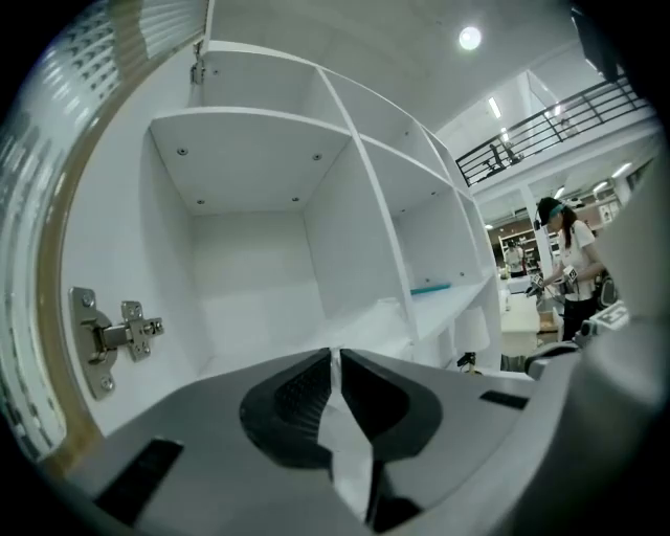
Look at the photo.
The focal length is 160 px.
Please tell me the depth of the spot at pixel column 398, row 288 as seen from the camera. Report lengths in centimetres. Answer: ~18.5 centimetres
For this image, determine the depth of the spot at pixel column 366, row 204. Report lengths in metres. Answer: ~0.207 metres
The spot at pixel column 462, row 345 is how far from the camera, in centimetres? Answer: ~50.8 centimetres
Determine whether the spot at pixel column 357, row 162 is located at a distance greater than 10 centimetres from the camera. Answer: Yes
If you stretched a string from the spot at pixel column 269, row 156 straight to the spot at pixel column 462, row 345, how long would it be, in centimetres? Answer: ~85.8 centimetres
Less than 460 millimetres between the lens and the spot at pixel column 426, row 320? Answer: Yes
